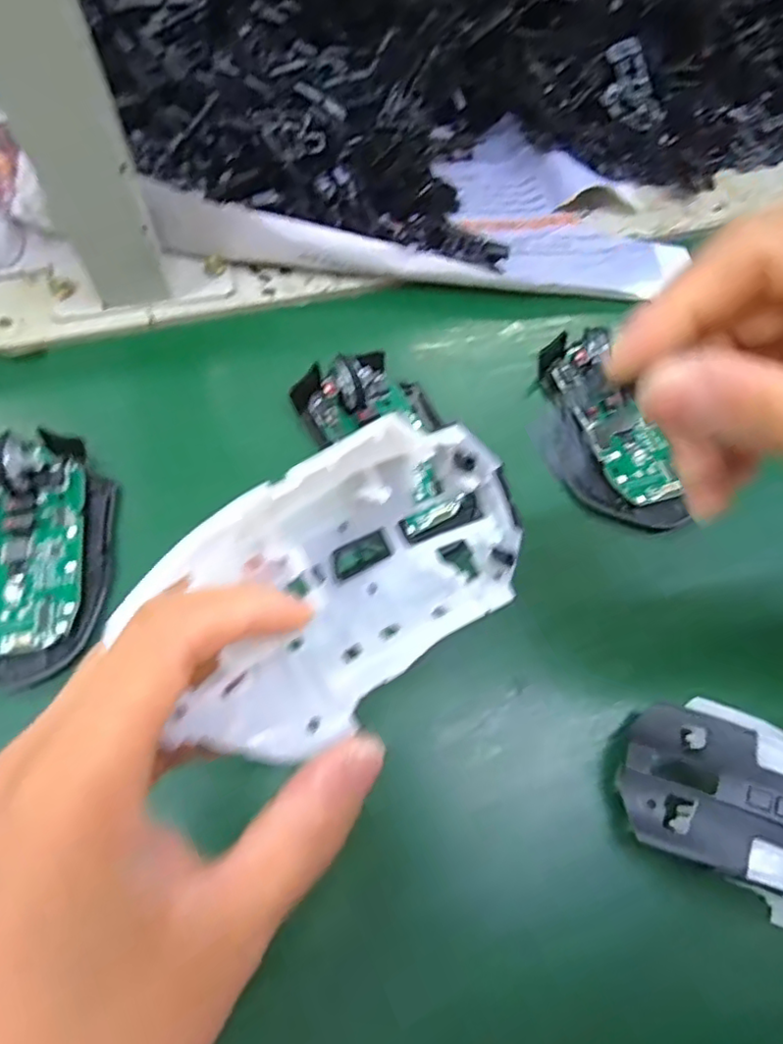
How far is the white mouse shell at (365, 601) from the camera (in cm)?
17.0
